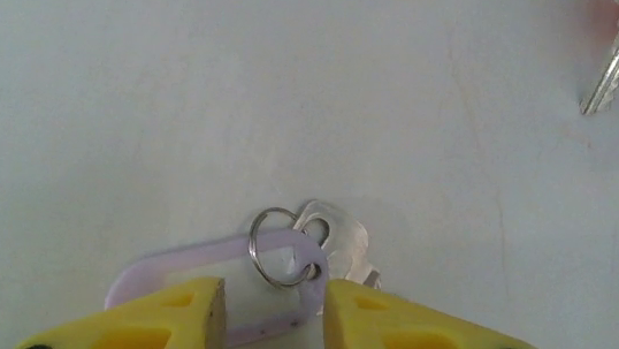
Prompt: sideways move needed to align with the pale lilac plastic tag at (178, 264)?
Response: My estimate is 2.1 centimeters to the left.

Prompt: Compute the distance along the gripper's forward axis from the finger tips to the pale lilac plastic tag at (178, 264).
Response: Something like 0.5 centimeters.

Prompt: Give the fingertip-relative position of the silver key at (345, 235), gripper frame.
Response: 1.8 centimeters to the right, 0.0 centimeters up and 2.0 centimeters forward, gripper frame.

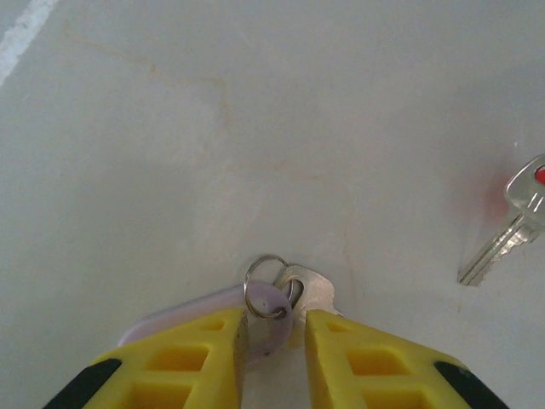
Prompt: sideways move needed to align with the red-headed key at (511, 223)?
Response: My estimate is 9.4 centimeters to the right.

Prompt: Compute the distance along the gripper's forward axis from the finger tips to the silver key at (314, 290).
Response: Something like 1.2 centimeters.

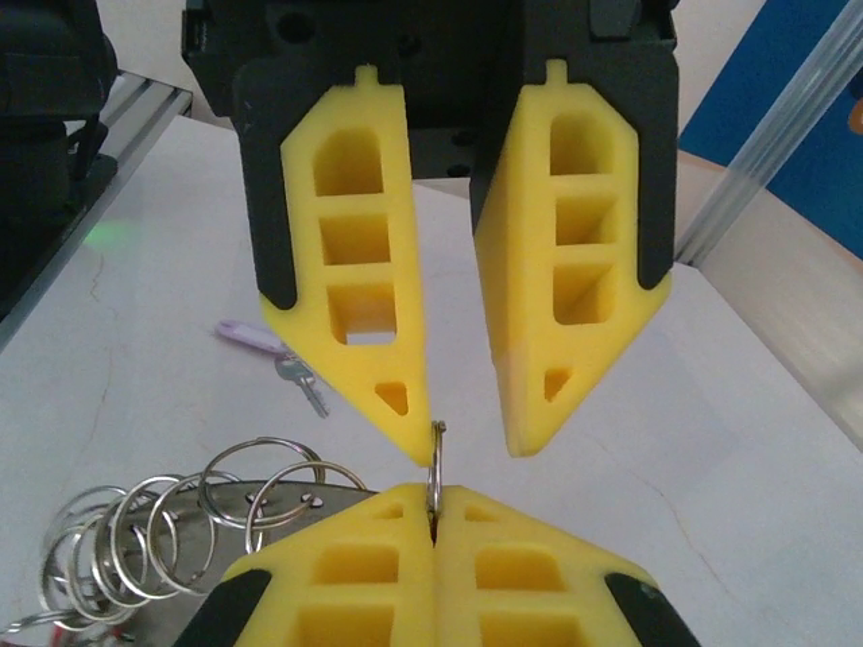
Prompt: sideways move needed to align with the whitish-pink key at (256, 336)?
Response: My estimate is 11.3 centimeters to the left.

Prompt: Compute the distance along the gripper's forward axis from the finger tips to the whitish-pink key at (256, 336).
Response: Something like 22.6 centimeters.

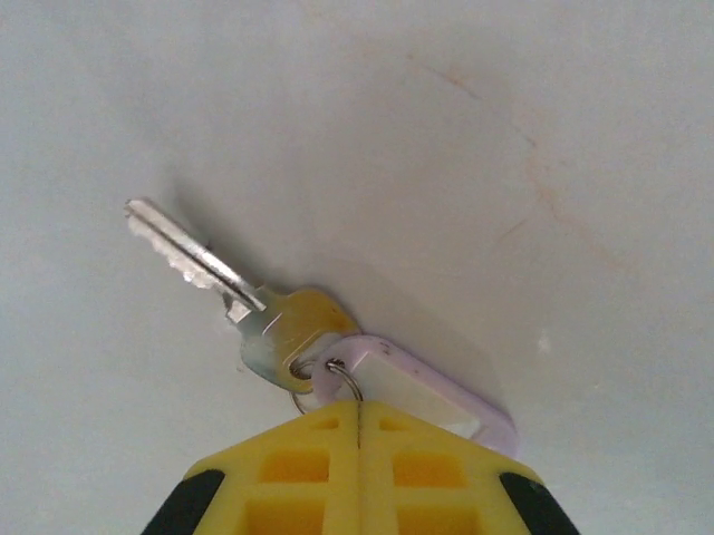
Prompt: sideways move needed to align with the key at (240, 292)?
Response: My estimate is 2.5 centimeters to the left.

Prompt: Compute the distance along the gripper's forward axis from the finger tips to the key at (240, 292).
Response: Something like 0.9 centimeters.

